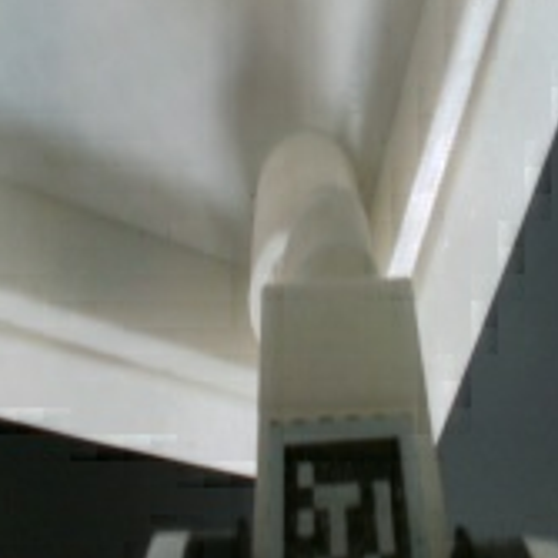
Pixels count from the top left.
the point at 5,125 distance to camera:
158 mm.
front-most of the point at 45,479, the point at 335,212:
The point at 335,212.
the point at 105,512 vs the point at 489,382 closest:
The point at 489,382.
range to the point at 188,182:
163 mm.
the point at 228,506 depth estimate:
226 mm.
the point at 335,212 to the point at 105,512 straight line:
156 mm.
